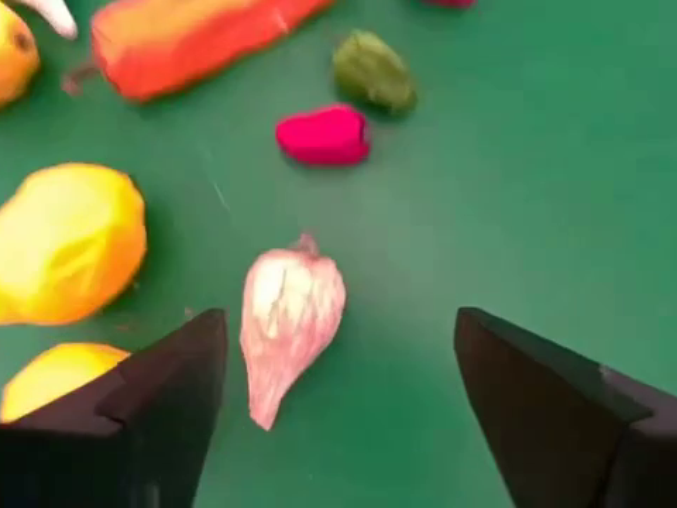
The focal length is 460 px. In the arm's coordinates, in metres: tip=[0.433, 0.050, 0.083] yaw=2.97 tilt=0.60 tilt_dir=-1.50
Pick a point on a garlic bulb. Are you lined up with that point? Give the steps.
Garlic bulb: at (292, 308)
Where the gripper would land if lowered straight down: (351, 340)
Error right in the picture ≈ -0.018 m
Error up in the picture ≈ 0.009 m
Picture right, in the arm's axes = (cos(yaw), sin(yaw)) = (cos(2.97), sin(2.97)) = (-0.985, 0.171)
Picture up, in the arm's axes = (-sin(yaw), cos(yaw)) = (-0.171, -0.985)
Move = error right × picture right + error up × picture up = -0.018 × (-0.985, 0.171) + 0.009 × (-0.171, -0.985) = (0.016, -0.012) m
Goal = tip + move = (0.433, 0.050) + (0.016, -0.012) = (0.449, 0.038) m
Length of the move = √(0.016² + (-0.012)²) = 0.02000 m
Lined up (within 0.02 m)? 0.02000 ≥ 0.02, so no
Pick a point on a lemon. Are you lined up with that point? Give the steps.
Lemon: at (61, 242)
Where the gripper would land if lowered straight down: (351, 340)
Error right in the picture ≈ -0.098 m
Error up in the picture ≈ 0.032 m
Picture right, in the arm's axes = (cos(yaw), sin(yaw)) = (cos(2.97), sin(2.97)) = (-0.985, 0.171)
Picture up, in the arm's axes = (-sin(yaw), cos(yaw)) = (-0.171, -0.985)
Move = error right × picture right + error up × picture up = -0.098 × (-0.985, 0.171) + 0.032 × (-0.171, -0.985) = (0.091, -0.048) m
Goal = tip + move = (0.433, 0.050) + (0.091, -0.048) = (0.524, 0.002) m
Length of the move = √(0.091² + (-0.048)²) = 0.103 m
Lined up (within 0.02 m)? 0.103 ≥ 0.02, so no
